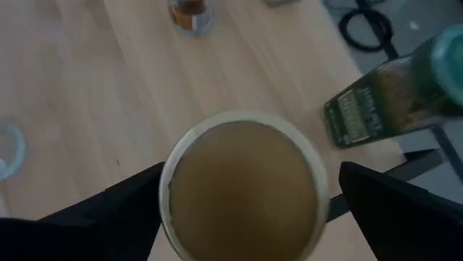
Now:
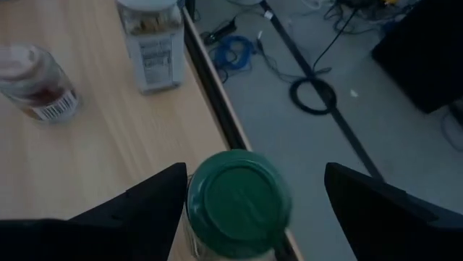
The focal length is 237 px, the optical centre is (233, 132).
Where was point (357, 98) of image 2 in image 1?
[417, 30]
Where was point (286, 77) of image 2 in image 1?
[336, 10]
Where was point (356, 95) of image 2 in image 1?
[416, 27]
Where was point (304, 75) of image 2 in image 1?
[356, 7]
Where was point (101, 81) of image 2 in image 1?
out of view
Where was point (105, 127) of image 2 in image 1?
[240, 37]
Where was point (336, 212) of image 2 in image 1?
on the gripper
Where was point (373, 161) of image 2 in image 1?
hidden
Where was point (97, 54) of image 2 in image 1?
out of view
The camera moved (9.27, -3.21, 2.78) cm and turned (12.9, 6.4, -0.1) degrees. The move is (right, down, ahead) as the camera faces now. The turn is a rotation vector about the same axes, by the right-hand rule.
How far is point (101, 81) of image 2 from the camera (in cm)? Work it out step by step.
Same point in image 1: out of view, so can't triangulate
Estimated depth ≈ 22.2 cm
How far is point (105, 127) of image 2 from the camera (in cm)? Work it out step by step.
Same point in image 1: (240, 37)
Lens distortion: small
Without the rotation = (240, 37) rotated by (-12.9, -6.4, 0.1) degrees = (214, 95)
Parallax in x = 214 - 105 = 109 px
Pixels from centre = 214 - 233 = -19 px
Depth = (focal length × move right - pixels from centre × move ahead) / parallax = (237 × 9.27 - (-19) × 2.78) / 109 = (2196.99 - (-52.82)) / 109 = 2249.81 / 109 = 20.6 cm
